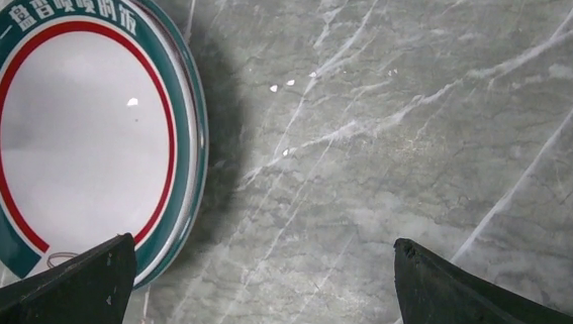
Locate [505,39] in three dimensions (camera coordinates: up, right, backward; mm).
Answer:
(50, 90, -184)

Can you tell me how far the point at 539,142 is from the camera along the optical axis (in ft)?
0.58

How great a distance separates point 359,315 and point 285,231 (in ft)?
0.19

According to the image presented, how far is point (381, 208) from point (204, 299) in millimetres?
128

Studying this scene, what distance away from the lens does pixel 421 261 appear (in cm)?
11.8

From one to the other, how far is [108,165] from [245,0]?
0.14m

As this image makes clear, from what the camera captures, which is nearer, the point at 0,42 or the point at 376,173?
the point at 376,173

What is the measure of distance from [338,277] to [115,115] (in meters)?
0.17

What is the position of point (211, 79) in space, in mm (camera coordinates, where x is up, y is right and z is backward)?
(49, -44, -263)

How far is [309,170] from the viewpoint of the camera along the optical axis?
0.754 ft

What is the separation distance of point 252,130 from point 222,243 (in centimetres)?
7.0

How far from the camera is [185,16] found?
27.4cm

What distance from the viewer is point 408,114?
0.670 feet

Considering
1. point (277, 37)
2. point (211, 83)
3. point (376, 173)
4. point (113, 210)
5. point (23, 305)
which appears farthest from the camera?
point (113, 210)

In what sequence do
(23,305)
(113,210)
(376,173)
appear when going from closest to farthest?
(23,305) < (376,173) < (113,210)

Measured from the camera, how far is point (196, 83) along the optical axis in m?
0.23

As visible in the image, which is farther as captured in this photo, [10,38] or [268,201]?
[10,38]

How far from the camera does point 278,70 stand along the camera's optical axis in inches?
9.45

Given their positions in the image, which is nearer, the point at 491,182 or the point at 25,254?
the point at 491,182

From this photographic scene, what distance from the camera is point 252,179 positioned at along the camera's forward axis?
0.813 ft

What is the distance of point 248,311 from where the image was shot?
249 millimetres

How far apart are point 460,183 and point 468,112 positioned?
3.1 centimetres

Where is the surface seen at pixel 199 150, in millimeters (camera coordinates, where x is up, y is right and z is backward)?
(6, -46, -231)
